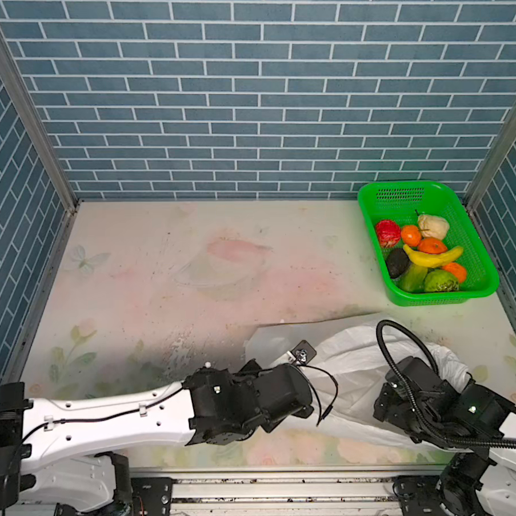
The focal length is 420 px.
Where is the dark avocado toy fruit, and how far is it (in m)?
(398, 260), 1.041 m
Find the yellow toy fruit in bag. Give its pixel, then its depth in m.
(418, 260), 1.015 m
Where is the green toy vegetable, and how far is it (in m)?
(413, 279), 1.007 m
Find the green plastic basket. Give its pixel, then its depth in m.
(427, 245), 1.073 m
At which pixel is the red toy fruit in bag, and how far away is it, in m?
(388, 232), 1.092 m
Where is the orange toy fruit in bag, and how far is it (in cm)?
(431, 244), 107.5 cm
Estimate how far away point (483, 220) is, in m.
1.237
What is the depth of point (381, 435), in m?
0.727
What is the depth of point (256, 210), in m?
1.236
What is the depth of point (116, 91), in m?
1.008
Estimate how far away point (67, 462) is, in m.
0.545
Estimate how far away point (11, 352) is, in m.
0.985
